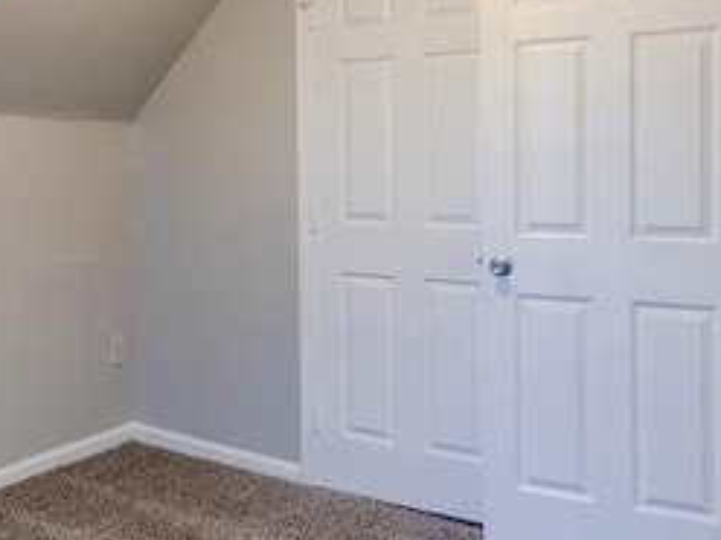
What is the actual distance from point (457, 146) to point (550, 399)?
3.07ft

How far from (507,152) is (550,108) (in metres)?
0.20

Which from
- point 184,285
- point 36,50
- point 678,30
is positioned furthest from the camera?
point 184,285

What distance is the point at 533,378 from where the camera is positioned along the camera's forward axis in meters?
3.07

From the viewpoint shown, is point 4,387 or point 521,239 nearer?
point 521,239

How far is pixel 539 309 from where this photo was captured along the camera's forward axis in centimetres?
303

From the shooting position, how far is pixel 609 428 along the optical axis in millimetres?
2976

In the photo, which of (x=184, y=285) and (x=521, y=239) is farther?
(x=184, y=285)

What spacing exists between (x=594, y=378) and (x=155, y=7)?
7.05 ft

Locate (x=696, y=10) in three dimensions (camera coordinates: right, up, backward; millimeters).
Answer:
(992, 786, -2711)

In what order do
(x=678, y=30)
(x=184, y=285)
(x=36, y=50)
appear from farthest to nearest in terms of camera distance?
(x=184, y=285), (x=36, y=50), (x=678, y=30)

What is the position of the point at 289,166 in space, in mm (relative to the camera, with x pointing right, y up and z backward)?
(-299, 430, -3616)

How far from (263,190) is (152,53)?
0.77m

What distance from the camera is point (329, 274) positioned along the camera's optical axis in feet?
11.8

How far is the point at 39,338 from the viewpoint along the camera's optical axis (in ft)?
12.2

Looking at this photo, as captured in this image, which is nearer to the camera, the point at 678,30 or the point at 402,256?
the point at 678,30

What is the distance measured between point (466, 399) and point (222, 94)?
1.60 m

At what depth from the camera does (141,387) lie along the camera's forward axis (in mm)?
4152

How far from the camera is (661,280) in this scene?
2.86 meters

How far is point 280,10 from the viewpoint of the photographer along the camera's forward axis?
356cm

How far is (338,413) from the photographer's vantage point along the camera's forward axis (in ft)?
12.0

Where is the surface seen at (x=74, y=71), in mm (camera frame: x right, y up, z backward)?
(-1175, 816, -3474)

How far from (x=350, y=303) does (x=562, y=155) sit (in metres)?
1.07
